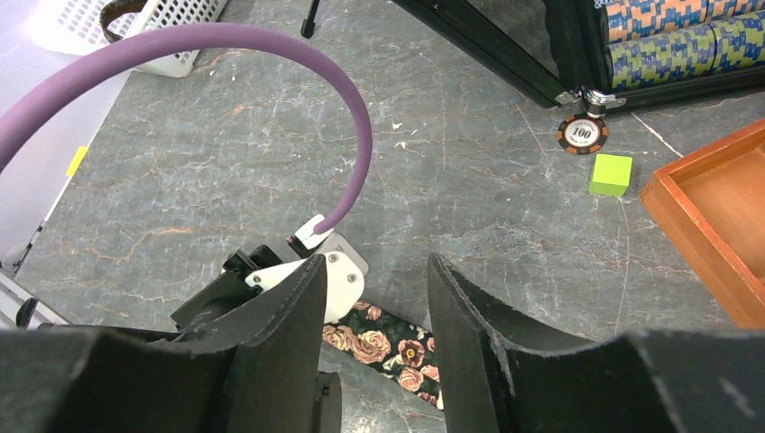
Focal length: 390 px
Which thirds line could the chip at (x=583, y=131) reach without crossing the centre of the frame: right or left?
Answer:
right
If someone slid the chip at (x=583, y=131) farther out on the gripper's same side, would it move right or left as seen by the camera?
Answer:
right
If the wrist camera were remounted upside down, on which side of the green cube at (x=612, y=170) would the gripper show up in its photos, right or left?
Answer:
right
